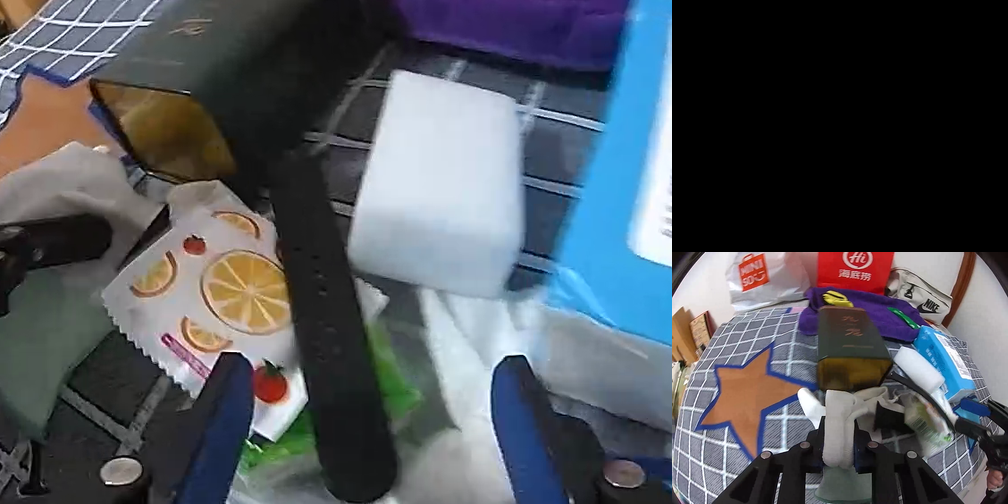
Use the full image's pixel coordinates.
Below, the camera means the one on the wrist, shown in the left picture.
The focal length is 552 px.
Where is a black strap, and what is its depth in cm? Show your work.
Location: (331, 324)
Edge pixels: (294, 335), (366, 321)
Apparent size = sqrt((366 - 294)^2 + (335 - 321)^2) = 73 px
True size ≈ 2.0 cm
Depth = focal length * true size / apparent size = 552 * 2.0 / 73 = 15.1 cm
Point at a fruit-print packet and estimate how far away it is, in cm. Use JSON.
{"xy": [220, 298], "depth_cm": 16.3}
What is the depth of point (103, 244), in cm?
20.0
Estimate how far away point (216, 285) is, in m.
0.166
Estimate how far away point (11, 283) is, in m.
0.145
